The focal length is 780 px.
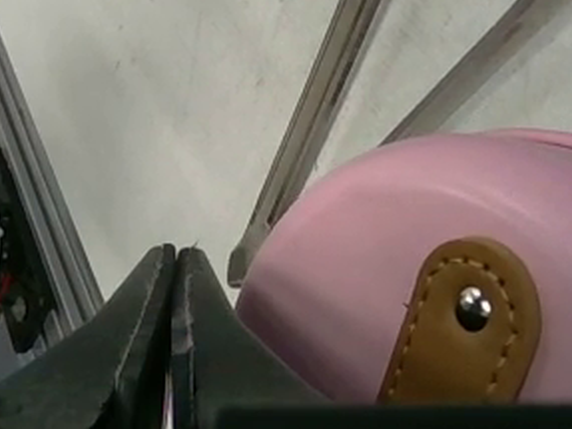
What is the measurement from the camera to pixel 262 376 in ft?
0.29

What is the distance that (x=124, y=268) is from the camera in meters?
0.52

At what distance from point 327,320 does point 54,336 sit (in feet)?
1.69

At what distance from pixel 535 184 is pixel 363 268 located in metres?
0.03

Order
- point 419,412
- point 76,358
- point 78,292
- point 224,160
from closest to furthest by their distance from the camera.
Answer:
1. point 419,412
2. point 76,358
3. point 224,160
4. point 78,292

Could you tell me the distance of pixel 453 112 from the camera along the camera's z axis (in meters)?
0.32

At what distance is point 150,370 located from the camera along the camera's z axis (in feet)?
0.29

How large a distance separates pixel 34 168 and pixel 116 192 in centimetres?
16.7

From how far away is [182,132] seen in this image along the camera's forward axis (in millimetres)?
474

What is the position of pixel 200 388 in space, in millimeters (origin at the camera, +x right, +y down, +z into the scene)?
(-9, 18, 83)

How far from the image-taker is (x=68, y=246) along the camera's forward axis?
1.949 ft

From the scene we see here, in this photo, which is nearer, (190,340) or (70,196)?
(190,340)

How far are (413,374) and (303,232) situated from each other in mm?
29

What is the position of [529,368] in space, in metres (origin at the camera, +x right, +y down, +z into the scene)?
(0.028, 0.018, 0.095)

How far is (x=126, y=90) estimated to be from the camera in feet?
1.74

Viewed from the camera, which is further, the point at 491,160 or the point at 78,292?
the point at 78,292

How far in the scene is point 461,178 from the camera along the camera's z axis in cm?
10.6

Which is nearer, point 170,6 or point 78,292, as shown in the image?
point 170,6

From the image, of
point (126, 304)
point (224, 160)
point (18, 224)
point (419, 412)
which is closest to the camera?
point (419, 412)

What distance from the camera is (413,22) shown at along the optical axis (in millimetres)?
339

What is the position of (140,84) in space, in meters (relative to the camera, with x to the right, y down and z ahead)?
(-0.098, -0.087, 0.517)

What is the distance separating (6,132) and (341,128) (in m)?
0.44

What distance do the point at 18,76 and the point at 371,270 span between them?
63.9 cm
